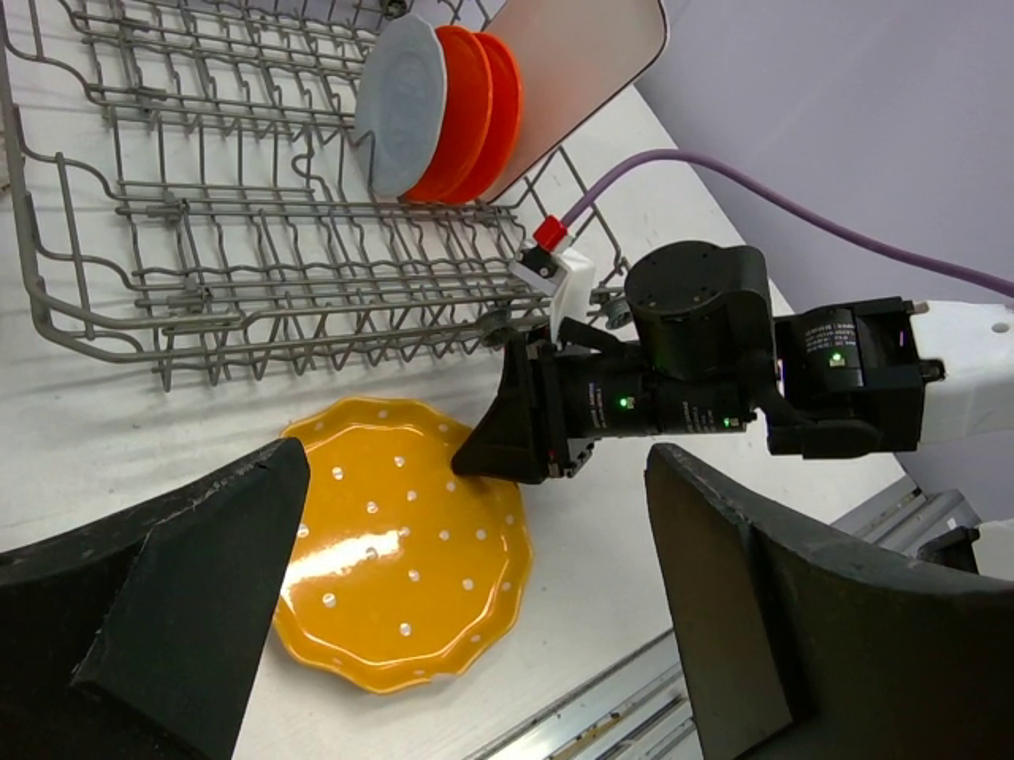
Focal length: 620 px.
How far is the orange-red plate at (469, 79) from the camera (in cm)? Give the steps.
Physical size ≈ 13.6 cm
Opposite edges: (440, 199), (471, 32)
Size in pixels = √((471 − 440)² + (199 − 32)²) = 170 px
Depth = focal length × physical size ÷ size in pixels = 620 × 13.6 ÷ 170 = 49.6 cm
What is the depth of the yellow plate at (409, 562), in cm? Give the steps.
Physical size ≈ 19.2 cm
Opposite edges: (397, 687), (412, 401)
Size in pixels = √((412 − 397)² + (687 − 401)²) = 286 px
Depth = focal length × physical size ÷ size in pixels = 620 × 19.2 ÷ 286 = 41.6 cm
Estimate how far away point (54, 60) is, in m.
0.489
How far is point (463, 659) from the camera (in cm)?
39.1
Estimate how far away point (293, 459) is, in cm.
14.3
